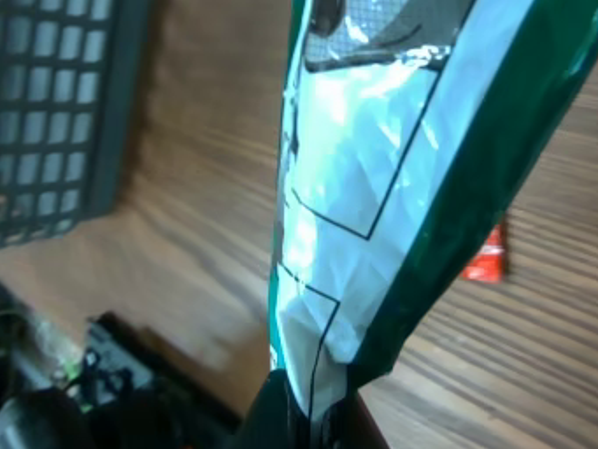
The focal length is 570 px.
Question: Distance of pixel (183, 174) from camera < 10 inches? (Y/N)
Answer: N

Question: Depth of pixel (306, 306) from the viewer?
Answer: Depth: 3.0 inches.

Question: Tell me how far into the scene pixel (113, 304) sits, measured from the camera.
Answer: It's 23.0 inches away.

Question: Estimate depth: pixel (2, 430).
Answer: 15.5 inches from the camera.

